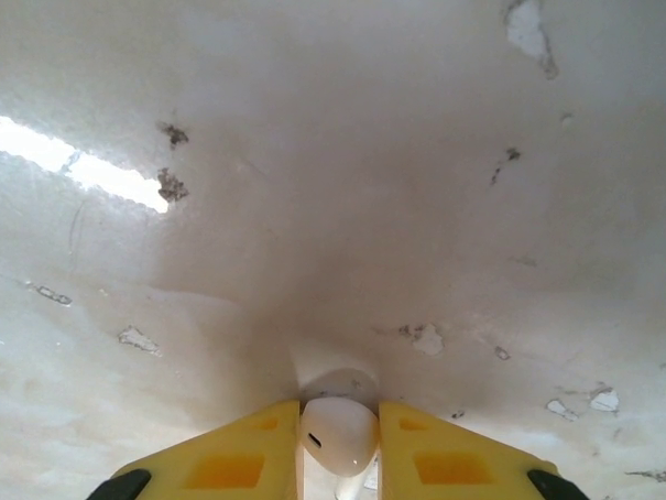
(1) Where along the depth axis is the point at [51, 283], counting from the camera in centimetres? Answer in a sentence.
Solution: From the viewpoint of this photo, the point at [51, 283] is 7.3 cm away.
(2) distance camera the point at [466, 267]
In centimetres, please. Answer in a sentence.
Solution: The z-distance from the camera to the point at [466, 267] is 7.6 cm.
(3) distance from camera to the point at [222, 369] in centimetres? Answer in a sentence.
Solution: From where the picture was taken, the point at [222, 369] is about 8.5 cm away.
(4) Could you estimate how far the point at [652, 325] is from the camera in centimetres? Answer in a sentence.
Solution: The point at [652, 325] appears at a camera distance of 8.5 cm.
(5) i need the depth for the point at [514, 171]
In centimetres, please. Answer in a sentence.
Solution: Relative to the camera, the point at [514, 171] sits at a depth of 6.8 cm.
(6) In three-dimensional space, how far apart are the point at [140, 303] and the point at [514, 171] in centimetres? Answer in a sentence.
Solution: Measured in 3D, the distance from the point at [140, 303] to the point at [514, 171] is 6.7 cm.
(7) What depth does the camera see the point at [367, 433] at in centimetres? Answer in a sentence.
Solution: The depth of the point at [367, 433] is 8.6 cm.
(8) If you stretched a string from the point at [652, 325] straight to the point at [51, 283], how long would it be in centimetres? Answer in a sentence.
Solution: distance from the point at [652, 325] to the point at [51, 283] is roughly 11.3 cm
